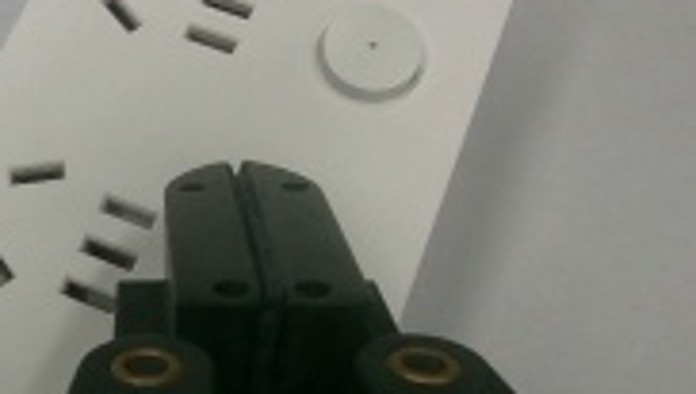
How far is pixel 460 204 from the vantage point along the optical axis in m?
0.153

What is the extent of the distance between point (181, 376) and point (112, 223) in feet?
0.154

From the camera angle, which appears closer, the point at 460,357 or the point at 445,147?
the point at 460,357

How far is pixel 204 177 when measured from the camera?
10.8 centimetres

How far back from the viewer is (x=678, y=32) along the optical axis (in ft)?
0.570

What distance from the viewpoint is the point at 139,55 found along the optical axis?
0.122 metres

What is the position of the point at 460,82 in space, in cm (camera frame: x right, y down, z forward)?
(1.5, -1.6, 12.8)

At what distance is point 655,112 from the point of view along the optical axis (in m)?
0.166

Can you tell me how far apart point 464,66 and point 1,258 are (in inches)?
2.83

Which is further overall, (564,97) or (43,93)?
(564,97)

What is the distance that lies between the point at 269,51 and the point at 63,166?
0.114ft

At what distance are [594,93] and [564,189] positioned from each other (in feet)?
0.068

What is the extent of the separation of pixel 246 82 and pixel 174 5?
0.017 m

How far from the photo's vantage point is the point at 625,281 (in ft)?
0.499

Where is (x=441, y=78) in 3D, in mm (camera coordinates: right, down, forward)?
(13, -17, 128)

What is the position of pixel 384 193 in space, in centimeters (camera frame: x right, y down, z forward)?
(0.4, 0.0, 11.9)

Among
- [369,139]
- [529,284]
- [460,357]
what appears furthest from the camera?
[529,284]

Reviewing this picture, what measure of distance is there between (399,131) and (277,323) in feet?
0.163

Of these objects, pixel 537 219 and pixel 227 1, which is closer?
pixel 227 1

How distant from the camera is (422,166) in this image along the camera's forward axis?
12.2 cm

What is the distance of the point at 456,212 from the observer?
0.501 ft

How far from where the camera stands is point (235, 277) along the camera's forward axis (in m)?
0.083

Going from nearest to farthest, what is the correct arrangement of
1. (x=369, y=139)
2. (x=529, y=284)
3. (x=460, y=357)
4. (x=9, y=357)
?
(x=460, y=357) → (x=9, y=357) → (x=369, y=139) → (x=529, y=284)
